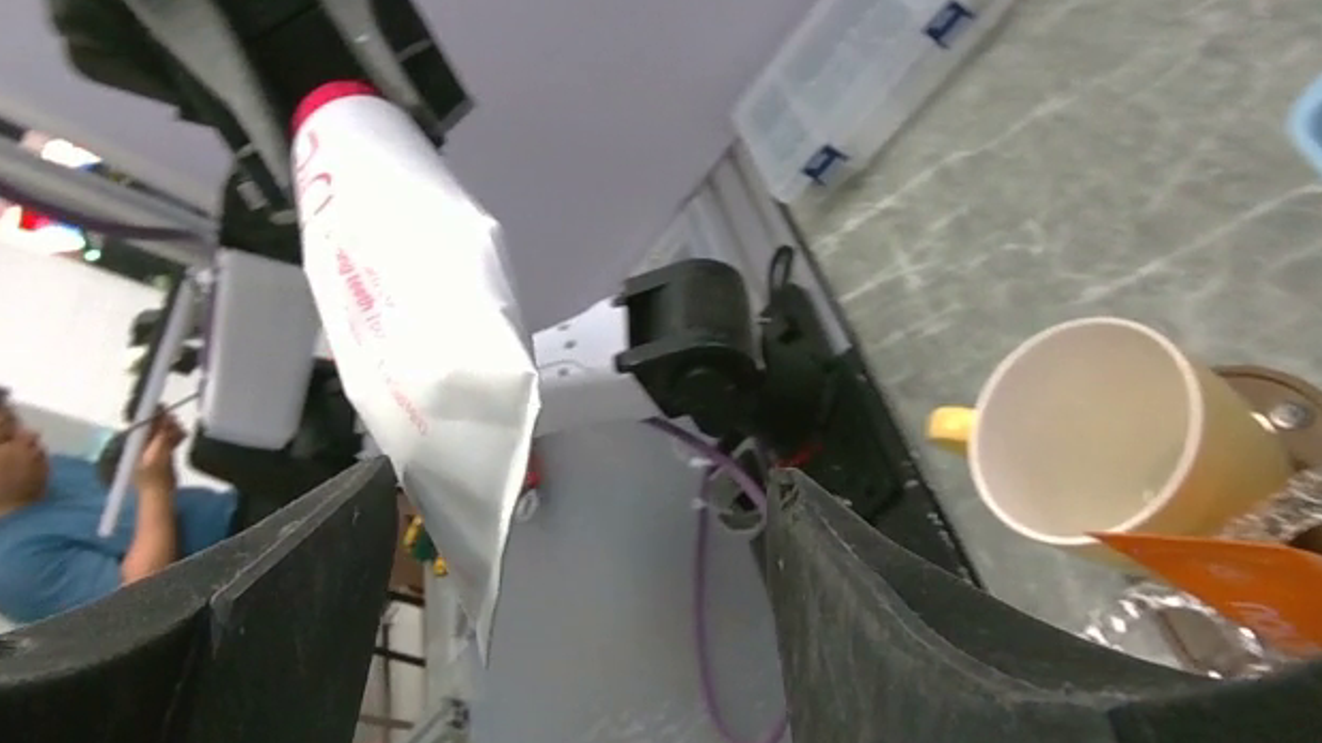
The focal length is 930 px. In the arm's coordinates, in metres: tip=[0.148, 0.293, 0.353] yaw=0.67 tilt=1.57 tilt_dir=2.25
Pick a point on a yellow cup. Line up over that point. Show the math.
Yellow cup: pixel (1113, 443)
Spot straight below the gripper: (577, 481)
Gap right in the picture ≈ -0.022 m, after correcting for the viewing angle (in raw pixels, the point is right of the landing spot)
Gap up in the picture ≈ 0.130 m
Picture right, in the arm's axes = (cos(yaw), sin(yaw)) = (cos(0.67), sin(0.67)) = (0.784, 0.621)
Picture up, in the arm's axes = (-sin(yaw), cos(yaw)) = (-0.621, 0.784)
Move = gap right · picture right + gap up · picture up = -0.022 · (0.784, 0.621) + 0.130 · (-0.621, 0.784) = (-0.098, 0.088) m
Goal = tip + move = (0.148, 0.293) + (-0.098, 0.088) = (0.050, 0.381) m
Distance to move = √((-0.098)² + 0.088²) = 0.132 m
Lined up already (within 0.02 m)? 0.132 ≥ 0.02, so no
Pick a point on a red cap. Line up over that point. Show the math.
Red cap: pixel (334, 90)
Spot straight below the gripper: (577, 481)
Gap right in the picture ≈ -0.041 m
Gap up in the picture ≈ 0.117 m
Picture right, in the arm's axes = (cos(yaw), sin(yaw)) = (cos(0.67), sin(0.67)) = (0.784, 0.621)
Picture up, in the arm's axes = (-sin(yaw), cos(yaw)) = (-0.621, 0.784)
Move = gap right · picture right + gap up · picture up = -0.041 · (0.784, 0.621) + 0.117 · (-0.621, 0.784) = (-0.105, 0.066) m
Goal = tip + move = (0.148, 0.293) + (-0.105, 0.066) = (0.043, 0.359) m
Distance to move = √((-0.105)² + 0.066²) = 0.124 m
Lined up already (within 0.02 m)? 0.124 ≥ 0.02, so no
